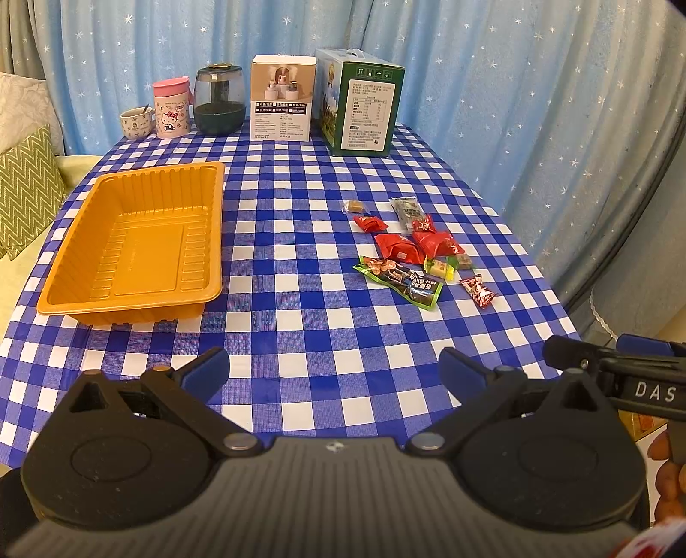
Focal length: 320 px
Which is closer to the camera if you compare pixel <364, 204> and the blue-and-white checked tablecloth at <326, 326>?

The blue-and-white checked tablecloth at <326, 326>

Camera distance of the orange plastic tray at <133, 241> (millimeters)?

Approximately 394 millimeters

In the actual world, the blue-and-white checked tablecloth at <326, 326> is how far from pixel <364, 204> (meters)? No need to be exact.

Approximately 0.25 meters

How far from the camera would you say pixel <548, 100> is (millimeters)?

Approximately 762 millimeters

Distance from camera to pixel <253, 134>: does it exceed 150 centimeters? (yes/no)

No

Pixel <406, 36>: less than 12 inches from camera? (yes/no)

No

